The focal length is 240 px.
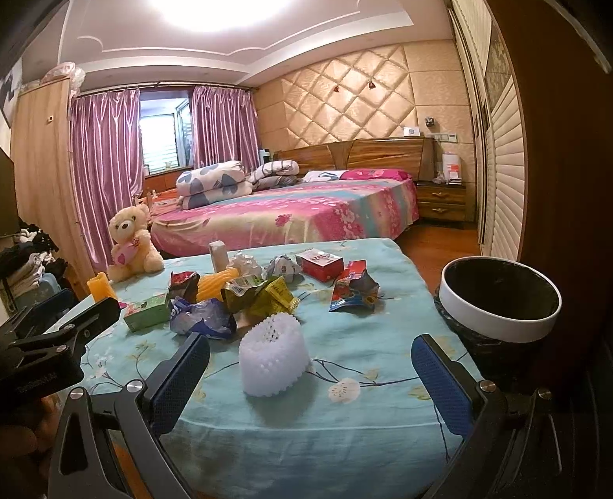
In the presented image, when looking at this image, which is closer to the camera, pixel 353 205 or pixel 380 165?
pixel 353 205

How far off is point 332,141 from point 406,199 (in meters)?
1.365

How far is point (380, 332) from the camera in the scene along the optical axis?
0.811ft

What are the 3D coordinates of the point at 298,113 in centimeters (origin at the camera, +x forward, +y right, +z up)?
(284.1, -10.9, 177.5)

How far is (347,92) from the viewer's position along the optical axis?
7.860 ft

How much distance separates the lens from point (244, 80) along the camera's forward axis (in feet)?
8.743

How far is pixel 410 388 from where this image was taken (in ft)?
0.554

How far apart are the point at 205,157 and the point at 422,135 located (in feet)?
8.047

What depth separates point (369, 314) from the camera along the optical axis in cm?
28.3

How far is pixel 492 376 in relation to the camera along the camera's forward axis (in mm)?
173

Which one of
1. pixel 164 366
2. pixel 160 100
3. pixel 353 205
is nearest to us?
pixel 164 366

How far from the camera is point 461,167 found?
2012mm

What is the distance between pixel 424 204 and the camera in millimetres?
2074

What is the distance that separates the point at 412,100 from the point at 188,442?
2.852 meters

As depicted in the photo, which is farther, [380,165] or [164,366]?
[380,165]

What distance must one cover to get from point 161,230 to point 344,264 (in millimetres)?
1563

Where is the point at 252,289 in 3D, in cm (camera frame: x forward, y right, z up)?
(27.5, -6.2, -4.5)

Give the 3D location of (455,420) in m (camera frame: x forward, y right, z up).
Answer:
(0.057, 0.052, -0.058)

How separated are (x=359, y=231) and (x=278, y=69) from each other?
2.736 metres

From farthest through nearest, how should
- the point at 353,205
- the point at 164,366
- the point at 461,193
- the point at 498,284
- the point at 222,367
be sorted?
1. the point at 461,193
2. the point at 353,205
3. the point at 498,284
4. the point at 222,367
5. the point at 164,366

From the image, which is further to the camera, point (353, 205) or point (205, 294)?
point (353, 205)

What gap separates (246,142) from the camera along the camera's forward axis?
10.245 ft

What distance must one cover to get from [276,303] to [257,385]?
0.403 ft
